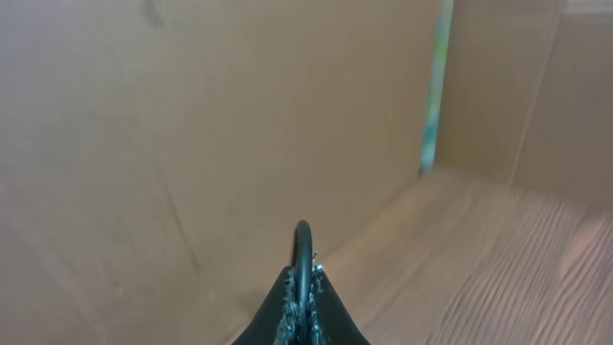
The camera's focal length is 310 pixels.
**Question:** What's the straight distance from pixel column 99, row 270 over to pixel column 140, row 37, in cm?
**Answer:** 27.4 centimeters

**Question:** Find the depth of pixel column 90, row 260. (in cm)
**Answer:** 36.0 centimeters

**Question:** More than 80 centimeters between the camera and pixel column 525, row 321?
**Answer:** no

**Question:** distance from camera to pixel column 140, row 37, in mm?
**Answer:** 330 millimeters

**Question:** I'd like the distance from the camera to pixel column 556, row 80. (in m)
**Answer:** 0.661 meters

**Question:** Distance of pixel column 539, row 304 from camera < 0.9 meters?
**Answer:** yes

